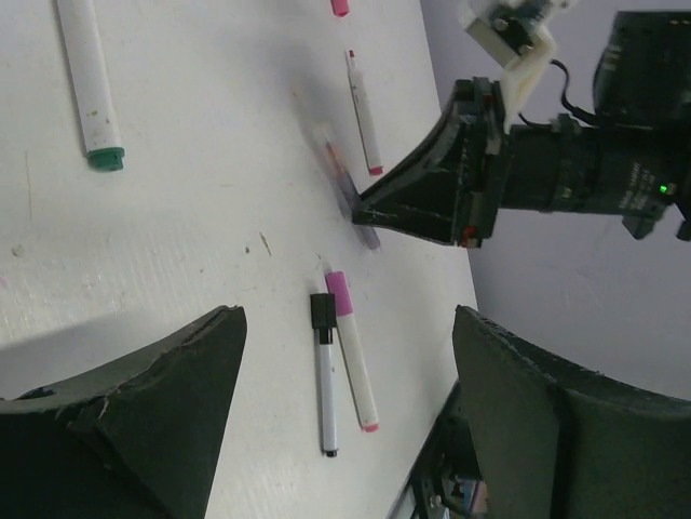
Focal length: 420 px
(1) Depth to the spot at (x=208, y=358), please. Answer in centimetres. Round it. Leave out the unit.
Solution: 11
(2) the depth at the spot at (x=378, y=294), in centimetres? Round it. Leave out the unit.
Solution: 37
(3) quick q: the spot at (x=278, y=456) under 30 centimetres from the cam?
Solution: Yes
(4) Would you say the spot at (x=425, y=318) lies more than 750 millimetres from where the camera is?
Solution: No
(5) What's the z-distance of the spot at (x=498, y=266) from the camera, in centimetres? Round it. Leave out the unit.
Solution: 70
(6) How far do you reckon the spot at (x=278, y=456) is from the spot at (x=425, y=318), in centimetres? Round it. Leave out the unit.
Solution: 27
